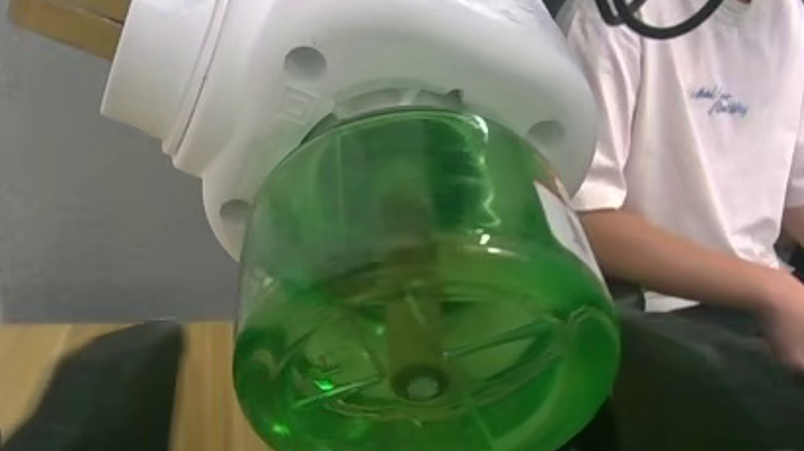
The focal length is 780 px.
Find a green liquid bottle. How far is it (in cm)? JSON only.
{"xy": [430, 327], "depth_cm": 9.1}
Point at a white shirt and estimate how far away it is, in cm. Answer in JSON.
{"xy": [715, 137], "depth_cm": 90.6}
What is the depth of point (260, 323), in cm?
9.4
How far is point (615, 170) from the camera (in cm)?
88.6
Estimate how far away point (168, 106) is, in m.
0.12
